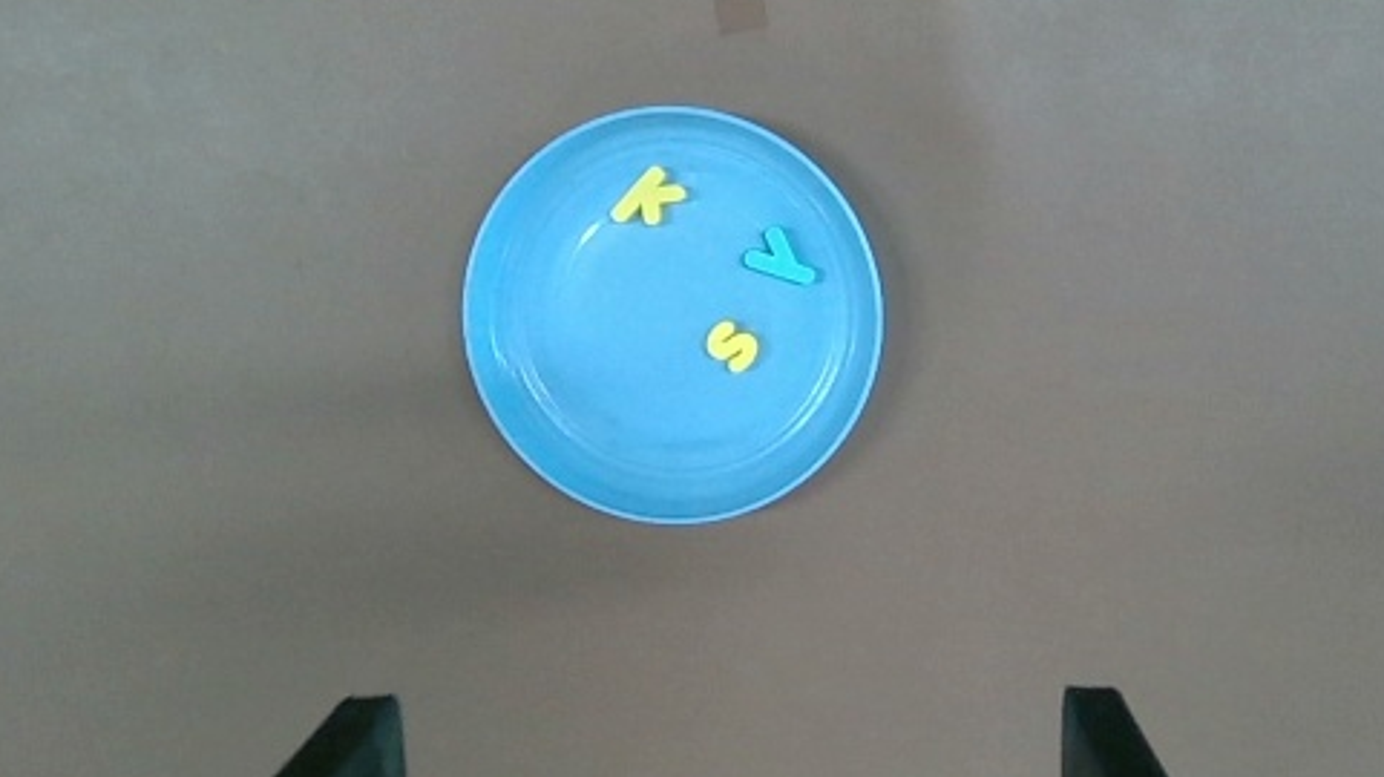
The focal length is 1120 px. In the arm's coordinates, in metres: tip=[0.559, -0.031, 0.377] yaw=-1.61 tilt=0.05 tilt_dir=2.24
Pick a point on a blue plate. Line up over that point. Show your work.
Blue plate: at (571, 398)
Going straight down, the gripper lands at: (816, 327)
Gap right in the picture ≈ -0.121 m
Gap up in the picture ≈ -0.034 m
Picture right, in the arm's axes = (cos(yaw), sin(yaw)) = (cos(-1.61), sin(-1.61)) = (-0.039, -0.999)
Picture up, in the arm's axes = (-sin(yaw), cos(yaw)) = (0.999, -0.039)
Move = gap right · picture right + gap up · picture up = -0.121 · (-0.039, -0.999) + (-0.034) · (0.999, -0.039) = (-0.029, 0.122) m
Goal = tip + move = (0.559, -0.031) + (-0.029, 0.122) = (0.530, 0.091) m
Length of the move = √((-0.029)² + 0.122²) = 0.125 m
Lined up before the move (within 0.02 m)? 0.125 ≥ 0.02, so no
